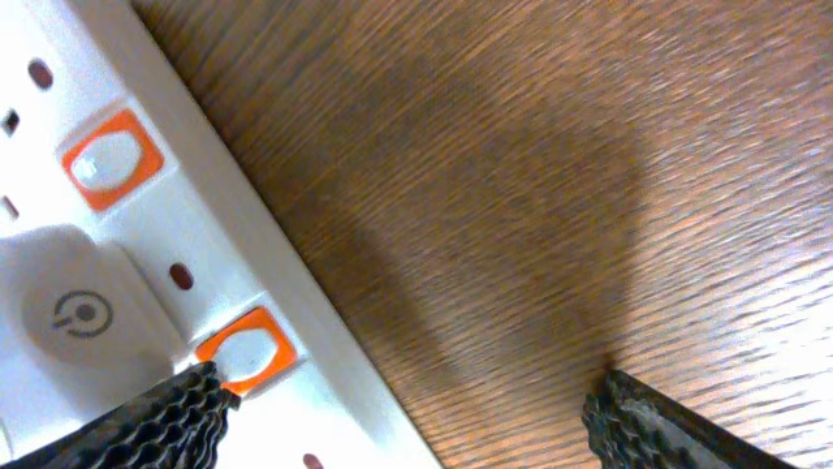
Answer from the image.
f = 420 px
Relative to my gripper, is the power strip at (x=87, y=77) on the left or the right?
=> Left
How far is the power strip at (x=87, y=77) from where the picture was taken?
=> 94 millimetres
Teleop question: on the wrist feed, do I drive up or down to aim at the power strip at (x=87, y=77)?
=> Up
